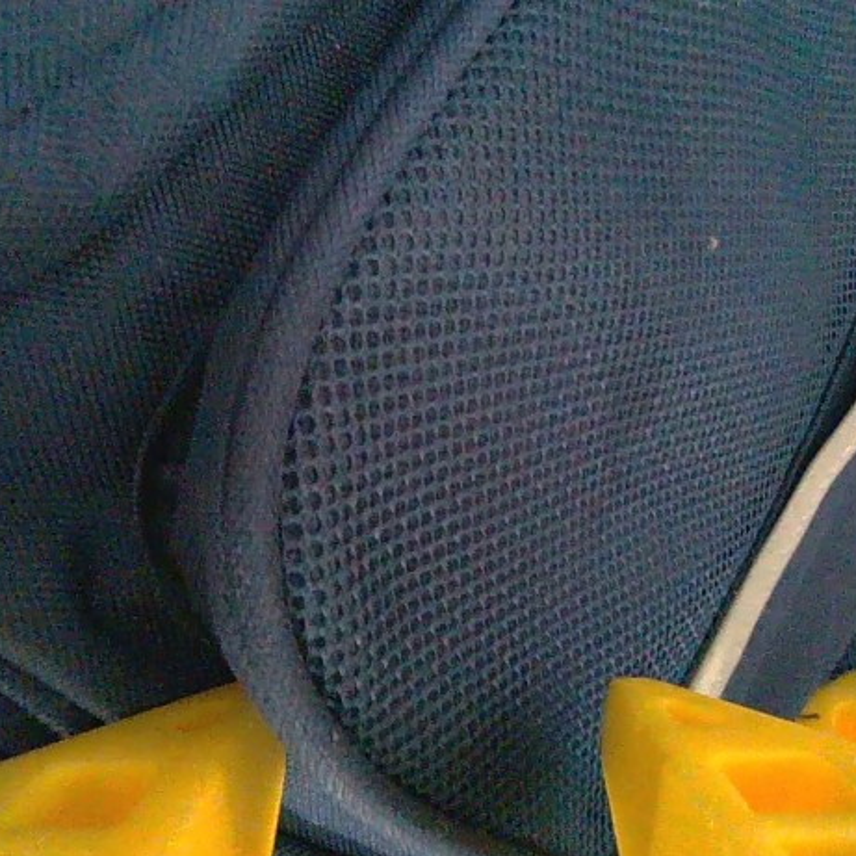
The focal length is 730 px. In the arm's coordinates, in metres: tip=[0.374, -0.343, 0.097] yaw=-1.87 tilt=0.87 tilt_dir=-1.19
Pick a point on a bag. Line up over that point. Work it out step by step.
Bag: at (424, 370)
Going straight down, the gripper lands at: (443, 716)
Offset right in the image ~ -0.015 m
Offset up in the image ~ 0.041 m
Image right, in the arm's axes = (cos(yaw), sin(yaw)) = (cos(-1.87), sin(-1.87)) = (-0.295, -0.956)
Image up, in the arm's axes = (-sin(yaw), cos(yaw)) = (0.956, -0.295)
Move = offset right * image right + offset up * image up = -0.015 * (-0.295, -0.956) + 0.041 * (0.956, -0.295) = (0.044, 0.002) m
Target = tip + move = (0.374, -0.343) + (0.044, 0.002) = (0.418, -0.341) m
Length of the move = sqrt(0.044**2 + 0.002**2) = 0.044 m
Lined up before moving (within 0.02 m)? 0.044 >= 0.02, so no
